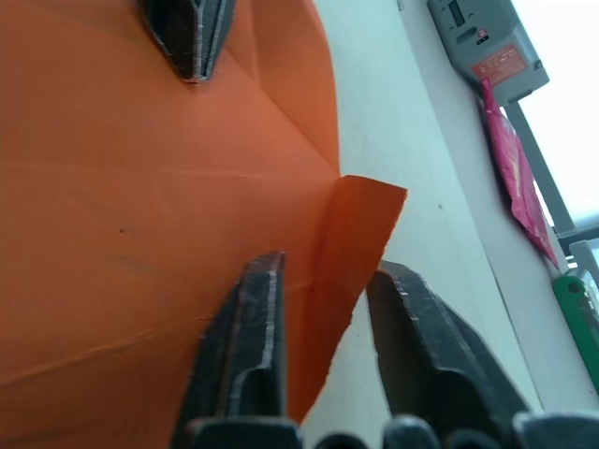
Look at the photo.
> Please tell me the depth of the surface at column 589, row 347 as seen from the camera.
A. 40.4 centimetres
B. 60.7 centimetres
C. 91.3 centimetres
A
> Please tell me the depth of the surface at column 218, row 64 as seen from the camera.
A. 106.1 centimetres
B. 51.4 centimetres
C. 24.9 centimetres
D. 12.0 centimetres
D
> Please tell me the depth of the surface at column 201, row 224 as seen from the camera.
A. 9.8 centimetres
B. 18.0 centimetres
C. 3.0 centimetres
D. 5.4 centimetres
A
> Please tell me the depth of the surface at column 472, row 114 as seen from the camera.
A. 23.3 centimetres
B. 46.6 centimetres
B
> Please tell me the depth of the surface at column 186, row 21 as seen from the camera.
A. 10.5 centimetres
B. 17.9 centimetres
A
> Please tell me the depth of the surface at column 136, row 191 as seen from the camera.
A. 9.0 centimetres
B. 16.3 centimetres
A
> I want to know how far the surface at column 198, row 213 is from the camera.
A. 21.2 centimetres
B. 9.9 centimetres
B
